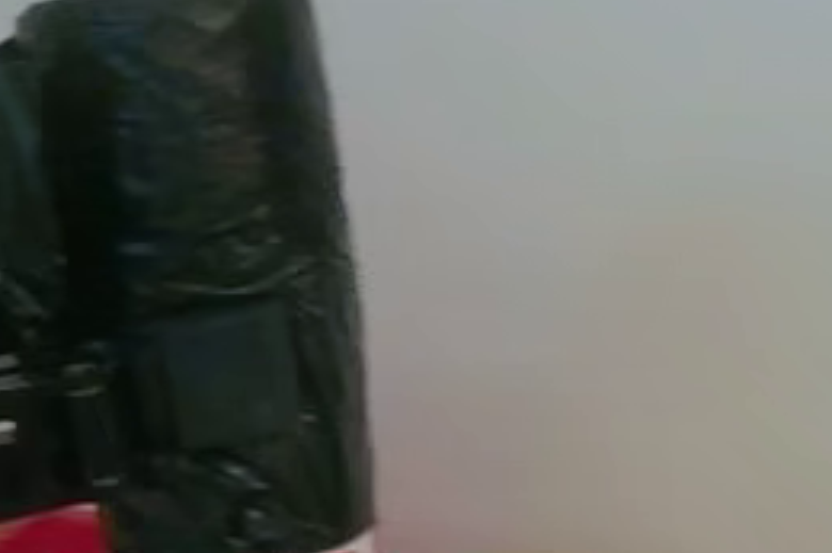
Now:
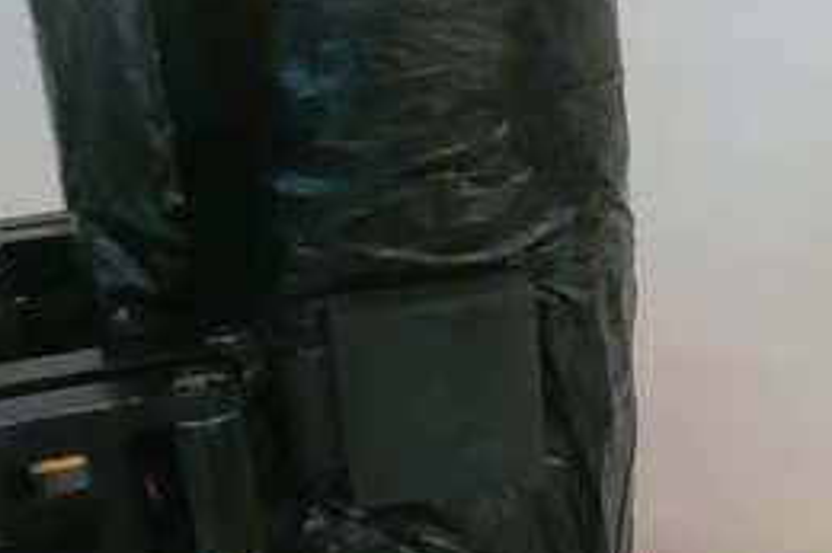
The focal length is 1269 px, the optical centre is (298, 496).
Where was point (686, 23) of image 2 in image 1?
[496, 98]
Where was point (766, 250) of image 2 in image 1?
[573, 285]
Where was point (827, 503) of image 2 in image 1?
[637, 497]
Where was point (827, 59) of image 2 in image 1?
[611, 125]
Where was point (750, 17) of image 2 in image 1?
[547, 92]
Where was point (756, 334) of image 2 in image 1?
[570, 356]
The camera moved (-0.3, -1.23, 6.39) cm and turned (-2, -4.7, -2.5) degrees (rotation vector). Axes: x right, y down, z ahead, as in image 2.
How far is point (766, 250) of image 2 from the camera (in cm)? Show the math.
Match in image 1: (573, 285)
Lens distortion: small
Corrected for the turn = (573, 285) rotated by (2, 4.7, 2.5) degrees = (697, 249)
Disparity in x = 697 - 766 = -69 px
Pixels from centre = 697 - 298 = 399 px
Depth = (focal length * move right - pixels from centre * move ahead) / disparity = (1269 * (-0.3) - 399 * 6.39) / (-69) = (-380.7 - 2549.61) / (-69) = -2930.31 / (-69) = 42.5 cm
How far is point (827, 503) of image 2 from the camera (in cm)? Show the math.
Match in image 1: (637, 497)
Lens distortion: small
Corrected for the turn = (637, 497) rotated by (2, 4.7, 2.5) degrees = (752, 470)
Disparity in x = 752 - 827 = -75 px
Pixels from centre = 752 - 298 = 454 px
Depth = (focal length * move right - pixels from centre * move ahead) / disparity = (1269 * (-0.3) - 454 * 6.39) / (-75) = (-380.7 - 2901.06) / (-75) = -3281.76 / (-75) = 43.8 cm
